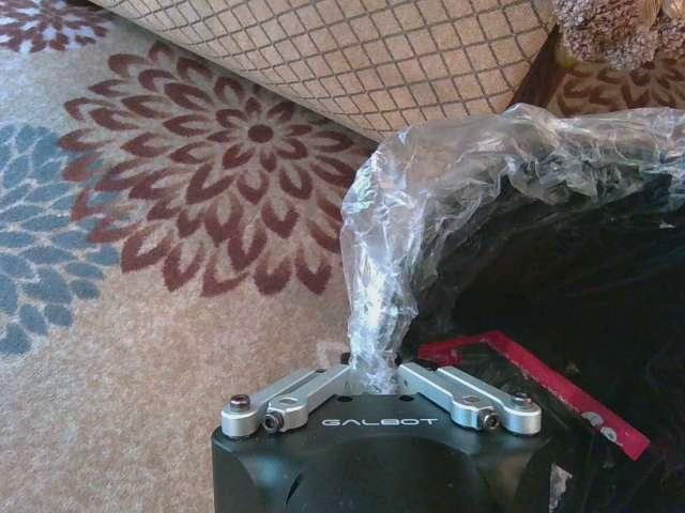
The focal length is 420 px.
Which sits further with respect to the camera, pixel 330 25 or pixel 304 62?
pixel 304 62

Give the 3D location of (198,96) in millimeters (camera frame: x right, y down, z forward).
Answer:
(-238, -270, 683)

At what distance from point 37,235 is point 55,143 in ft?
0.521

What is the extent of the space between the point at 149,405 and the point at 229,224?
24.5 cm

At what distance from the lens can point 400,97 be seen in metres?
0.505

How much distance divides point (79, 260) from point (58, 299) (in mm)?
55

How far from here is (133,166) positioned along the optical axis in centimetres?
60.3

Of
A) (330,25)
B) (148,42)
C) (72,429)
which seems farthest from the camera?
(148,42)

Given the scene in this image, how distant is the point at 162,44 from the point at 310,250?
0.487m

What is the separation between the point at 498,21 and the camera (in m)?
0.416

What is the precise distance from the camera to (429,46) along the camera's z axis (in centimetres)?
45.6

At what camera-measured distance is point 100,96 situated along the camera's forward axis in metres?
0.659

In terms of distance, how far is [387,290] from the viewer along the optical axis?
0.162 meters

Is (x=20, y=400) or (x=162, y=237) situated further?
(x=162, y=237)

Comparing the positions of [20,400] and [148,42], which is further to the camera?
[148,42]

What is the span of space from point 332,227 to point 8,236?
41.4 centimetres

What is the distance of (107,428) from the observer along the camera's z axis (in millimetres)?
438

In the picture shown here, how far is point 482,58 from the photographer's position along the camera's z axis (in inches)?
17.43

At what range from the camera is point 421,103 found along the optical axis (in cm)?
49.8

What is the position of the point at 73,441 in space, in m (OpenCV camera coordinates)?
(-0.278, 0.185, 0.428)

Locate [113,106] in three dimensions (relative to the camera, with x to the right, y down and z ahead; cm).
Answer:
(-36.1, -24.4, 65.4)

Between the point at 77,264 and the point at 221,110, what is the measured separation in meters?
0.319

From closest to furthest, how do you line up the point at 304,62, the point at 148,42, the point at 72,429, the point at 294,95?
the point at 72,429, the point at 304,62, the point at 294,95, the point at 148,42
